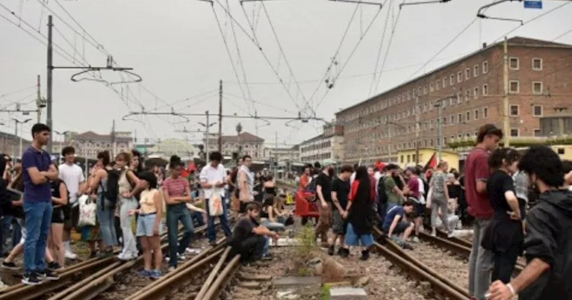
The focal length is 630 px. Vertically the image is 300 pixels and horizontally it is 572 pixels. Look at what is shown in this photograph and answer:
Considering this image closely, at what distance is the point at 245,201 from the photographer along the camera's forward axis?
14.4m

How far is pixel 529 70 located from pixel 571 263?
2870 inches

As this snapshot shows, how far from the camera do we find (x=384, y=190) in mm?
13730

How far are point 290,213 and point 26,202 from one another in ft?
44.7

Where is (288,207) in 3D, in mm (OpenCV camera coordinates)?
(112, 2400, 26484)

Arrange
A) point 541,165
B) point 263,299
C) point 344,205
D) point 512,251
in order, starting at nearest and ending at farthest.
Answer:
point 541,165 → point 512,251 → point 263,299 → point 344,205

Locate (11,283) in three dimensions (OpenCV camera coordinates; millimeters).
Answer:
(-3889, 1903, 8946)

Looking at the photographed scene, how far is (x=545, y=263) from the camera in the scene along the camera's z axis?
3493 millimetres

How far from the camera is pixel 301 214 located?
18.3 metres

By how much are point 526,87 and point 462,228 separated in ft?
193

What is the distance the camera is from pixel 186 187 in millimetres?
10592

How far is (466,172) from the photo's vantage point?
23.2 ft

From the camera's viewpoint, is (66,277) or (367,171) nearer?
(66,277)

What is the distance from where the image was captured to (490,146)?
683 centimetres

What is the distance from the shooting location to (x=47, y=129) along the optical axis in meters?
8.75

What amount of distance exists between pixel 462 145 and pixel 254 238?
151 feet

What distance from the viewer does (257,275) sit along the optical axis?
9.96m

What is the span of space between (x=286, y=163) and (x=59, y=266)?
6067 cm

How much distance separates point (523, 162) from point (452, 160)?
4569 centimetres

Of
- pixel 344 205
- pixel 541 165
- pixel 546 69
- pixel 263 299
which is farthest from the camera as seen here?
pixel 546 69

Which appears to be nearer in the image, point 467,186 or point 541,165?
point 541,165

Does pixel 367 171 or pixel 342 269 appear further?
pixel 367 171

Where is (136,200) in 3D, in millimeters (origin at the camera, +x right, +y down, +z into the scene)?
(-2444, 827, 10353)
